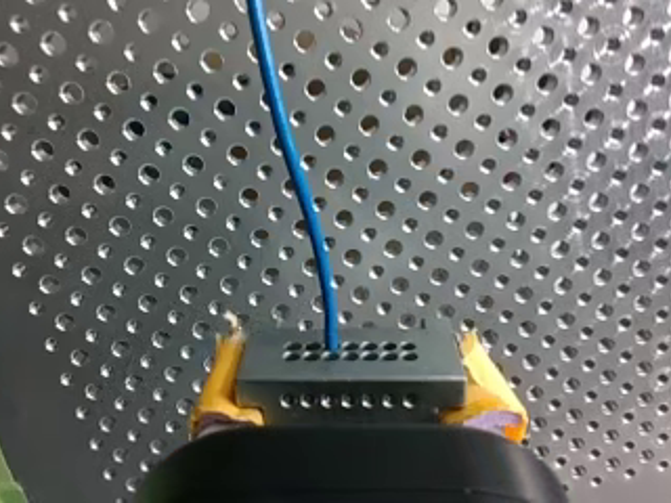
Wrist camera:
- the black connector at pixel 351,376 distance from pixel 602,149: 229 millimeters.
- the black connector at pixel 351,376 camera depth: 113 millimeters.
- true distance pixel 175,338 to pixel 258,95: 125 millimeters.
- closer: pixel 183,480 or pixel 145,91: Pixel 183,480.
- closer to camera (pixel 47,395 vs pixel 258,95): Pixel 258,95.
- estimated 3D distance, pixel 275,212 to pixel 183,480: 225 millimeters.
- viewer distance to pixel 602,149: 295 millimeters.
